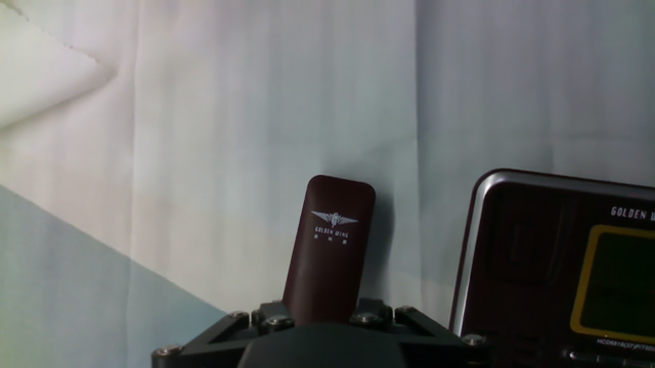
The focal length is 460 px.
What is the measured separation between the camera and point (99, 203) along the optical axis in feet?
1.091

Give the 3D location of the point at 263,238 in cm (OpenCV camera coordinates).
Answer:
(-4.8, 4.2, 33.0)

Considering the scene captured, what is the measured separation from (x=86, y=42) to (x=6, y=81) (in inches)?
2.44

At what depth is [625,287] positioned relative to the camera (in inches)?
10.73

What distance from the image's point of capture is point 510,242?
27.3 centimetres

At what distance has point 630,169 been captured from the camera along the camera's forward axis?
335 millimetres

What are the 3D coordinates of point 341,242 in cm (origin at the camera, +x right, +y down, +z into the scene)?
(0.7, 4.1, 29.6)

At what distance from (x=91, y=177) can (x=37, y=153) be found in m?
0.043

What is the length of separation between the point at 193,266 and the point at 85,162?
109 mm

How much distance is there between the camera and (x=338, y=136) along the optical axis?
0.337m

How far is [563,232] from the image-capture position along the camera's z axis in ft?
0.889

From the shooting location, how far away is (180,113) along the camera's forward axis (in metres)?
0.338

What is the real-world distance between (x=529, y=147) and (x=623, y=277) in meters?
0.107

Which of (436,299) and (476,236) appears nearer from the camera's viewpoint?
(476,236)

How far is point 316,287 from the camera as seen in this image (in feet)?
0.958

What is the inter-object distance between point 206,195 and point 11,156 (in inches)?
5.66

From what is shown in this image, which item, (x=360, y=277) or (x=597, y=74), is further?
(x=597, y=74)

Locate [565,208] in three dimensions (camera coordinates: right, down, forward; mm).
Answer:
(136, 16, 269)

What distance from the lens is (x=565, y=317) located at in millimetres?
277

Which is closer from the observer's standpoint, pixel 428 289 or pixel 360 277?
pixel 360 277

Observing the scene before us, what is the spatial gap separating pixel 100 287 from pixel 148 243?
4.5 cm
